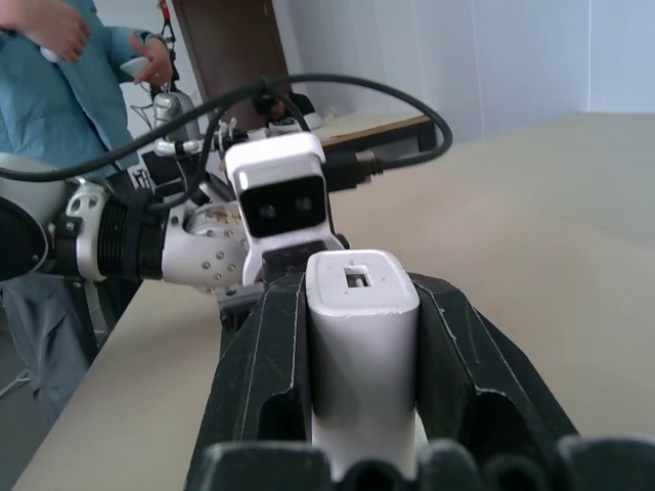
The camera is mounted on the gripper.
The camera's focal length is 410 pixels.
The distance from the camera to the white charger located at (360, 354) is 7.6 cm.
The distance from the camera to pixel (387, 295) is 7.9 cm.
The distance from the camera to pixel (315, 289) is 8.1 cm.
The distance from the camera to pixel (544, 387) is 6.1 cm.
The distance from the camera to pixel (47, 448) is 23.6 cm.
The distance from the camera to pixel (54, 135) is 89.2 cm.
